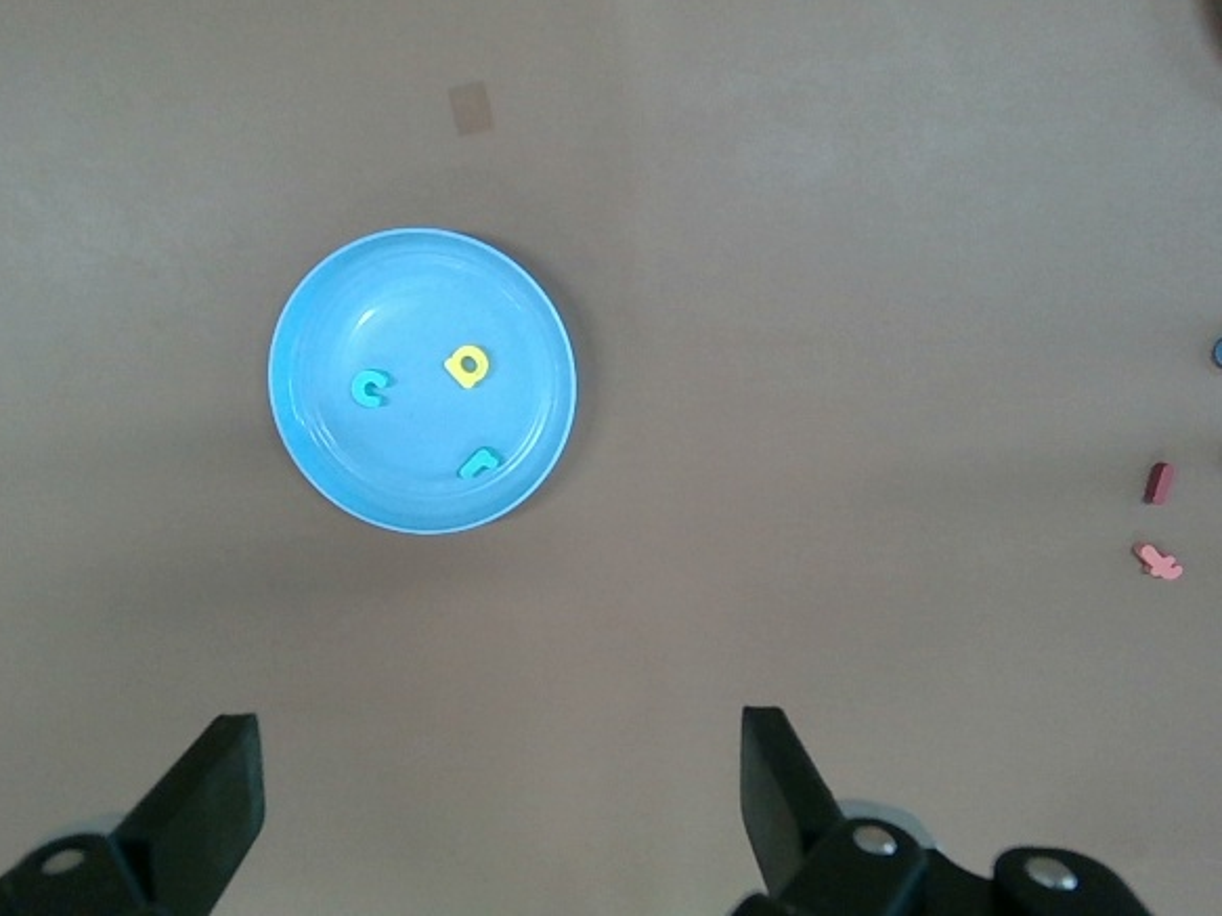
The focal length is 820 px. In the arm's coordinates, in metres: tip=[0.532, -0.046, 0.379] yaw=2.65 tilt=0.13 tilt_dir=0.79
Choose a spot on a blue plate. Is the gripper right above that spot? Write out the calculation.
Blue plate: pixel (422, 359)
Going straight down, the gripper lands at: (562, 398)
Offset right in the picture ≈ -0.092 m
Offset up in the picture ≈ 0.025 m
Picture right, in the arm's axes = (cos(yaw), sin(yaw)) = (cos(2.65), sin(2.65)) = (-0.882, 0.472)
Picture up, in the arm's axes = (-sin(yaw), cos(yaw)) = (-0.472, -0.882)
Move = offset right × picture right + offset up × picture up = -0.092 × (-0.882, 0.472) + 0.025 × (-0.472, -0.882) = (0.069, -0.065) m
Goal = tip + move = (0.532, -0.046) + (0.069, -0.065) = (0.601, -0.111) m
Length of the move = √(0.069² + (-0.065)²) = 0.095 m
Lined up (within 0.02 m)? 0.095 ≥ 0.02, so no
